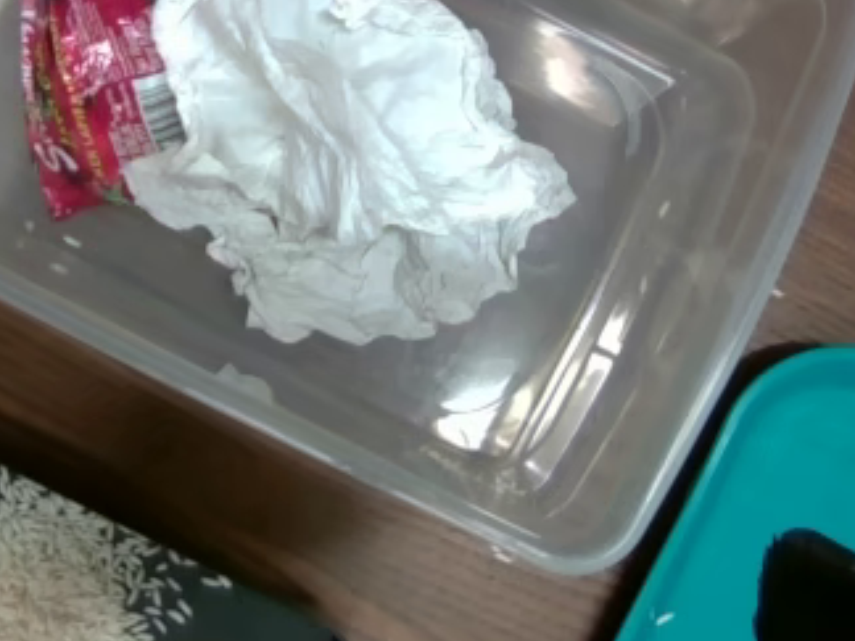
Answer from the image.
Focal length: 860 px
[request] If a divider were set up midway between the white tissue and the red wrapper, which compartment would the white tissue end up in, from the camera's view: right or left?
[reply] Right.
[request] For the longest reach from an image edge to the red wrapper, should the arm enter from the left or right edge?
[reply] Right.
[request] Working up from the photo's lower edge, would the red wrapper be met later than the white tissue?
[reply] Yes.
